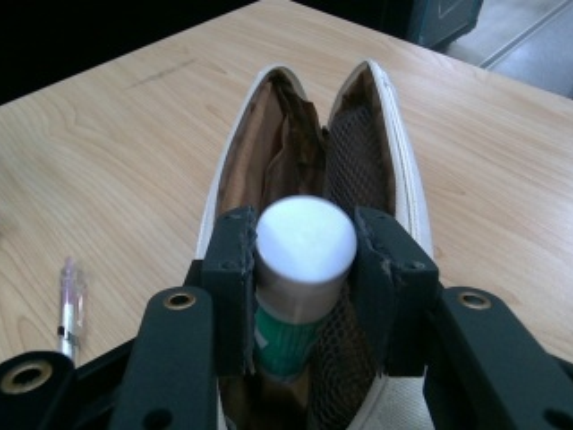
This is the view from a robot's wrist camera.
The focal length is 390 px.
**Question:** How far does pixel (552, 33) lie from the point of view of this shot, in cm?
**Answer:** 185.5 cm, roughly.

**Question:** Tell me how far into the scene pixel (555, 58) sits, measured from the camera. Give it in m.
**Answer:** Roughly 1.701 m from the viewpoint.

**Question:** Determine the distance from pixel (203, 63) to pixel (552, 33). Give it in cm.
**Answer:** The distance is about 205.9 cm.

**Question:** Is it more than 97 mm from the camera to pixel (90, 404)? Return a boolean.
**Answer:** false

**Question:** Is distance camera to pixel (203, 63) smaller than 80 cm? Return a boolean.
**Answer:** true

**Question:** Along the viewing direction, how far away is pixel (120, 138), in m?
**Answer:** Looks like 0.351 m.

